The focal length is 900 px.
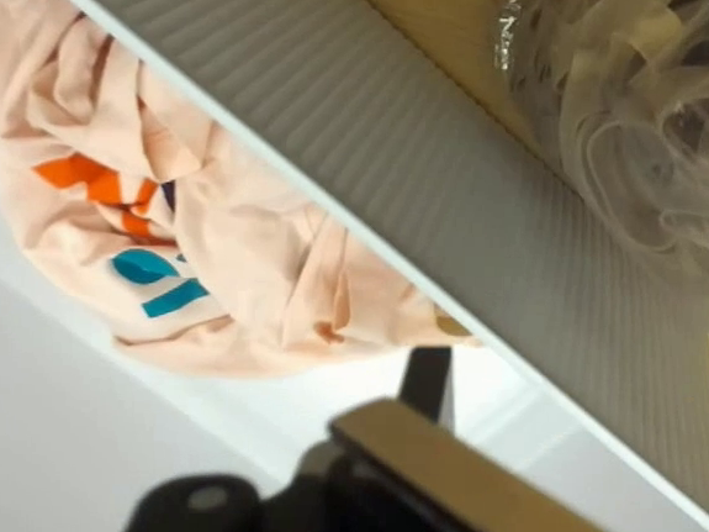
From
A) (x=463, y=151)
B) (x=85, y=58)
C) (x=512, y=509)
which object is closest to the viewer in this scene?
(x=512, y=509)

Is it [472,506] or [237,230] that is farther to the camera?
[237,230]

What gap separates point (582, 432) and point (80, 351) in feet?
0.941

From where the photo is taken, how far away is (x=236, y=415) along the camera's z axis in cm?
55.6

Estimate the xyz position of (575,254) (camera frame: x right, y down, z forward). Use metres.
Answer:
(0.094, -0.005, 0.377)

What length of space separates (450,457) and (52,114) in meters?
0.354

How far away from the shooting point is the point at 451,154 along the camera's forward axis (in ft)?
1.178

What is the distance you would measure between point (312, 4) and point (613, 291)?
17.0 cm

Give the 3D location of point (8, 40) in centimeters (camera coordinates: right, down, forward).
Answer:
(-15.2, -10.2, 44.3)

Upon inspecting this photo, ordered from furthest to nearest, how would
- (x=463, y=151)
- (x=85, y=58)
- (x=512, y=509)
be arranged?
(x=85, y=58) → (x=463, y=151) → (x=512, y=509)

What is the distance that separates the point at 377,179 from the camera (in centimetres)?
30.7

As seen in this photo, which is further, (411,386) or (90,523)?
(90,523)

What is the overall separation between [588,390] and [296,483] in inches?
8.04

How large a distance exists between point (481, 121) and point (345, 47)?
7.7cm

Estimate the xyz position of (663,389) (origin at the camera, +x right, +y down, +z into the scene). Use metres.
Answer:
(0.122, 0.050, 0.346)

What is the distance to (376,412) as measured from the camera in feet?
0.401

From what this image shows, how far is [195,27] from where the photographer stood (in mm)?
293

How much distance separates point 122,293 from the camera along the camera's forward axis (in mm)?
470

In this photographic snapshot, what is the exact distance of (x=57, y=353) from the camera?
0.546 metres

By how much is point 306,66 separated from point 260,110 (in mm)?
46

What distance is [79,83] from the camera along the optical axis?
16.33 inches

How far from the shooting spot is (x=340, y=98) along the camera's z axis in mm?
327

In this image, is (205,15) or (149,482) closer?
(205,15)
